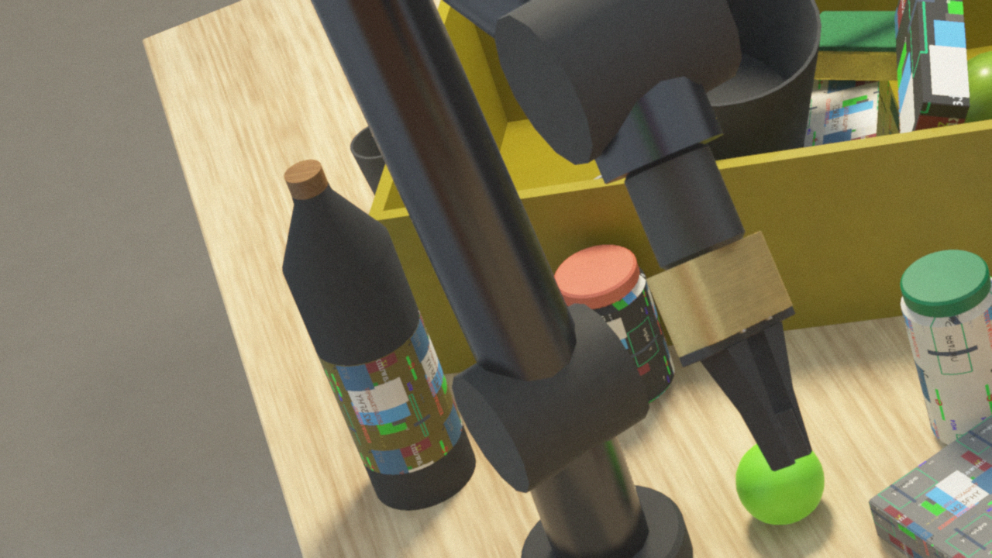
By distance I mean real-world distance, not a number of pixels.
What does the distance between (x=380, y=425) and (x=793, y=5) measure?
1.653 ft

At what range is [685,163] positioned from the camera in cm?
139.2

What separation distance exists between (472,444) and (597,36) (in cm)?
73.2

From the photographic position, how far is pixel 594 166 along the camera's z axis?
2321 millimetres

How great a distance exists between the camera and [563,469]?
5.764 ft

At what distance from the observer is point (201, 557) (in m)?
3.023

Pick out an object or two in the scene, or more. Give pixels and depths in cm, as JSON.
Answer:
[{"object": "bottle", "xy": [373, 346], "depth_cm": 189.8}]

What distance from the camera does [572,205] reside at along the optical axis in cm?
199.7

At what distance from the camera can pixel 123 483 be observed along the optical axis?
3.194 metres

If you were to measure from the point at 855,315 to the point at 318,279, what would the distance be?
45.9 centimetres

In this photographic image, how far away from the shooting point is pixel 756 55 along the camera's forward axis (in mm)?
2147

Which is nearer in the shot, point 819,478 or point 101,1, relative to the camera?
point 819,478

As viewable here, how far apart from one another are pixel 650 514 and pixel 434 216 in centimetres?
32.5

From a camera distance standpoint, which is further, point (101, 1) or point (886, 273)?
point (101, 1)

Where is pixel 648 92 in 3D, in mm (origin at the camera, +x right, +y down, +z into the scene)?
(86, -105, 1382)

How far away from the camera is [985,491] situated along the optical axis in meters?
1.766

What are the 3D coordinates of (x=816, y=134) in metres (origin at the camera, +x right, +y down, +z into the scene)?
(0.273, -0.123, 2.088)

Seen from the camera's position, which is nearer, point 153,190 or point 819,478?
point 819,478
